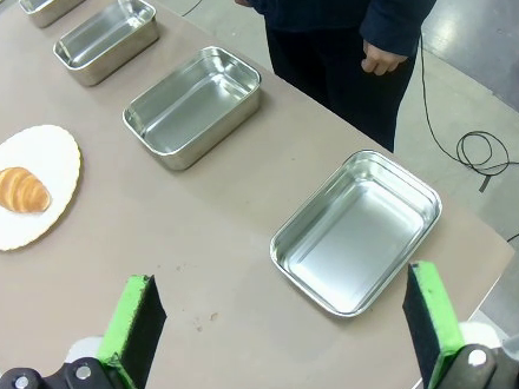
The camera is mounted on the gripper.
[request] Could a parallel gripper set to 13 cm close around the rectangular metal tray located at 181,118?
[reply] No
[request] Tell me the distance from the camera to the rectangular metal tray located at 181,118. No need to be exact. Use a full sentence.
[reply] From where the picture was taken, the rectangular metal tray located at 181,118 is about 63 cm away.
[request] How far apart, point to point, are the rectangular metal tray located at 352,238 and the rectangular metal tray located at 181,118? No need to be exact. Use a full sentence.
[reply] Between the rectangular metal tray located at 352,238 and the rectangular metal tray located at 181,118, the distance is 31 cm.
